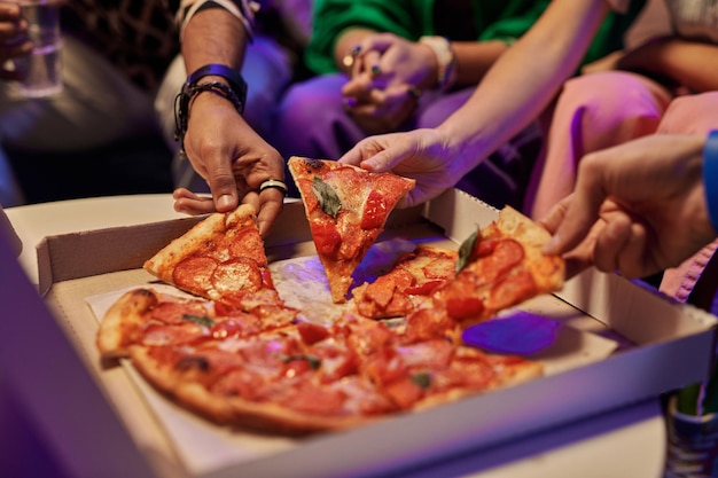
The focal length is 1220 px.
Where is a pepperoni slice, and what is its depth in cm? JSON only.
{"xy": [178, 311], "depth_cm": 87.0}
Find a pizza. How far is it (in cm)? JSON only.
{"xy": [324, 351], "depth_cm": 82.2}
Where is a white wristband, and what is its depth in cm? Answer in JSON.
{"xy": [442, 61], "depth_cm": 126.4}
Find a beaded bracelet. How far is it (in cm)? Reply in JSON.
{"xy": [208, 86], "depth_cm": 109.1}
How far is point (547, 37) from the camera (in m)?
1.162
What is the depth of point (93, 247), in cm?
94.4
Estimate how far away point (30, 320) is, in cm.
68.1
